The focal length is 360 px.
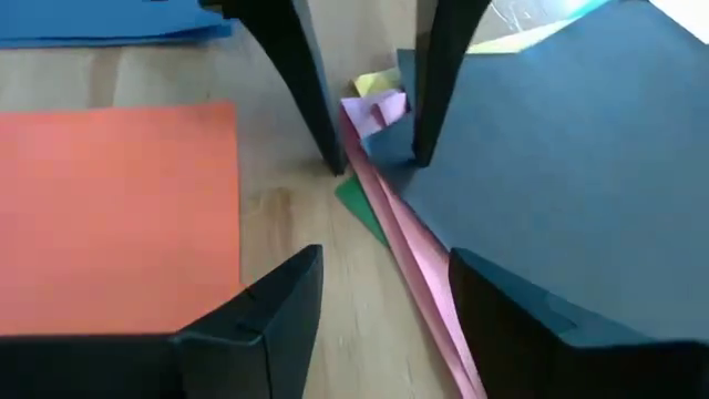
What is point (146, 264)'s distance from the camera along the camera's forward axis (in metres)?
0.134

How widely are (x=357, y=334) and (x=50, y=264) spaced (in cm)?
11.6

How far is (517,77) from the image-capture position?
0.646 ft

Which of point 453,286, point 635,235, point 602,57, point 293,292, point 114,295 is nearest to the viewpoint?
point 293,292

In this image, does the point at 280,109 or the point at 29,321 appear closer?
the point at 29,321

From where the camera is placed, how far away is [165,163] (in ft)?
0.500

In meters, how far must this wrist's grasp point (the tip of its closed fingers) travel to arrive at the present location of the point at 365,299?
0.038

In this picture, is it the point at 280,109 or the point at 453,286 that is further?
the point at 280,109

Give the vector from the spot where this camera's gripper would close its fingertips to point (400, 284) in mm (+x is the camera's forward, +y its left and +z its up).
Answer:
(36, -8, -15)

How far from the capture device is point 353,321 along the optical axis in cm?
13.6

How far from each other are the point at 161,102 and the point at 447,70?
0.128 m

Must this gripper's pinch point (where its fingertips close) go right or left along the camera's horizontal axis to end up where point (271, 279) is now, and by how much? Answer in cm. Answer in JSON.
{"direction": "left", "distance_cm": 2.9}

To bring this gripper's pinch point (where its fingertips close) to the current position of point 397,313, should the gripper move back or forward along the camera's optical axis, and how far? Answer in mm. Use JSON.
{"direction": "forward", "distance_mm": 31}

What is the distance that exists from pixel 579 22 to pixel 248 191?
0.227m

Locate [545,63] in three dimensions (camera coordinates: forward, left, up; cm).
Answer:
(20.4, -11.0, 7.9)

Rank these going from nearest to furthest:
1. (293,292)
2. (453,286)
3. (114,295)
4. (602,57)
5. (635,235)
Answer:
(293,292)
(453,286)
(114,295)
(635,235)
(602,57)

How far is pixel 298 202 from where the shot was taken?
0.153m

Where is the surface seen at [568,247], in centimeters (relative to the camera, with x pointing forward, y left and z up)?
(15.8, -9.5, -2.1)

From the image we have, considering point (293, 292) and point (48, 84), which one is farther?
point (48, 84)

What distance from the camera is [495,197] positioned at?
164mm

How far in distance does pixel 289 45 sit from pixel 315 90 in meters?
0.019

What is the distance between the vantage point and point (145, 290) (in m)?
0.130

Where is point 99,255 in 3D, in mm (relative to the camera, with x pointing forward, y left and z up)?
(133, 96, -21)

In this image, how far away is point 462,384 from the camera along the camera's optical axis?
0.429 feet

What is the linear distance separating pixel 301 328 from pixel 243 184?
9.0cm

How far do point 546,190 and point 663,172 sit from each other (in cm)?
6.8

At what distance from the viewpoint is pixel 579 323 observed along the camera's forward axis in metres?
0.062
